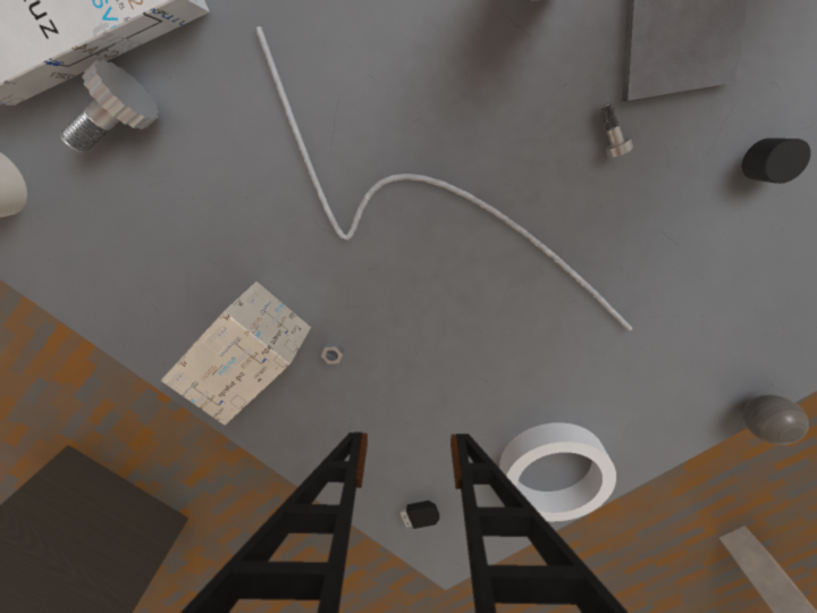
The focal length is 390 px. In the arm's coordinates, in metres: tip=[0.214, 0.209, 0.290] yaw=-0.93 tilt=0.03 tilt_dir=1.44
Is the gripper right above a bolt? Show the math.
Bolt: at (614, 133)
Spot straight below the gripper: (416, 257)
Error right in the image ≈ 0.125 m
Error up in the image ≈ 0.087 m
Image right, in the arm's axes = (cos(yaw), sin(yaw)) = (cos(-0.93), sin(-0.93)) = (0.598, -0.802)
Image up, in the arm's axes = (-sin(yaw), cos(yaw)) = (0.802, 0.598)
Move = error right * image right + error up * image up = 0.125 * (0.598, -0.802) + 0.087 * (0.802, 0.598) = (0.145, -0.048) m
New position = tip + move = (0.214, 0.209) + (0.145, -0.048) = (0.359, 0.161) m
Distance to move = sqrt(0.145^2 + (-0.048)^2) = 0.153 m
Lined up (within 0.02 m)? 0.153 >= 0.02, so no
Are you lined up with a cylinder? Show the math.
Cylinder: at (776, 160)
Spot straight below the gripper: (416, 257)
Error right in the image ≈ 0.223 m
Error up in the image ≈ 0.072 m
Image right, in the arm's axes = (cos(yaw), sin(yaw)) = (cos(-0.93), sin(-0.93)) = (0.598, -0.802)
Image up, in the arm's axes = (-sin(yaw), cos(yaw)) = (0.802, 0.598)
Move = error right * image right + error up * image up = 0.223 * (0.598, -0.802) + 0.072 * (0.802, 0.598) = (0.191, -0.136) m
New position = tip + move = (0.214, 0.209) + (0.191, -0.136) = (0.405, 0.073) m
Distance to move = sqrt(0.191^2 + (-0.136)^2) = 0.234 m
Lined up (within 0.02 m)? 0.234 >= 0.02, so no
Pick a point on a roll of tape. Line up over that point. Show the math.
Roll of tape: at (558, 442)
Spot straight below the gripper: (416, 257)
Error right in the image ≈ 0.124 m
Error up in the image ≈ -0.156 m
Image right, in the arm's axes = (cos(yaw), sin(yaw)) = (cos(-0.93), sin(-0.93)) = (0.598, -0.802)
Image up, in the arm's axes = (-sin(yaw), cos(yaw)) = (0.802, 0.598)
Move = error right * image right + error up * image up = 0.124 * (0.598, -0.802) + (-0.156) * (0.802, 0.598) = (-0.051, -0.193) m
New position = tip + move = (0.214, 0.209) + (-0.051, -0.193) = (0.163, 0.016) m
Distance to move = sqrt((-0.051)^2 + (-0.193)^2) = 0.200 m
Lined up before moving (within 0.02 m)? 0.200 >= 0.02, so no
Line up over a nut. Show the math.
Nut: at (329, 357)
Spot straight below the gripper: (416, 257)
Error right in the image ≈ -0.073 m
Error up in the image ≈ -0.088 m
Image right, in the arm's axes = (cos(yaw), sin(yaw)) = (cos(-0.93), sin(-0.93)) = (0.598, -0.802)
Image up, in the arm's axes = (-sin(yaw), cos(yaw)) = (0.802, 0.598)
Move = error right * image right + error up * image up = -0.073 * (0.598, -0.802) + (-0.088) * (0.802, 0.598) = (-0.114, 0.006) m
New position = tip + move = (0.214, 0.209) + (-0.114, 0.006) = (0.100, 0.215) m
Distance to move = sqrt((-0.114)^2 + 0.006^2) = 0.114 m
Lined up before moving (within 0.02 m)? 0.114 >= 0.02, so no
